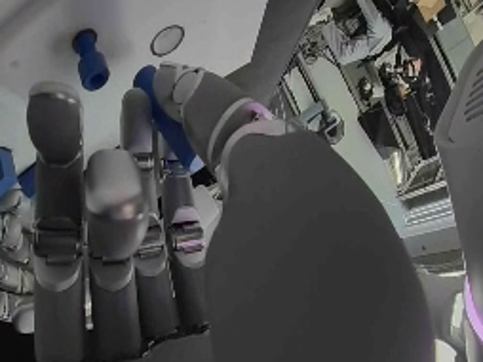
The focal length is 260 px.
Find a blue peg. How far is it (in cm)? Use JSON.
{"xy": [92, 61], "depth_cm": 9.5}
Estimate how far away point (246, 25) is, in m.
0.188
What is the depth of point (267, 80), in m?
0.353
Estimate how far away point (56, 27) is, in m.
0.084
